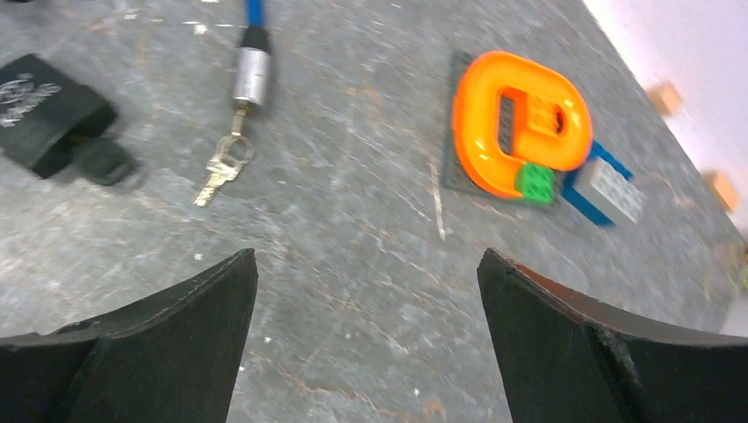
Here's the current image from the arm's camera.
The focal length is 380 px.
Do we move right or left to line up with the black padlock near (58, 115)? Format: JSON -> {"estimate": "left"}
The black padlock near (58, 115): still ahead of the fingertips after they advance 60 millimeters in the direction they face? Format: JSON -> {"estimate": true}
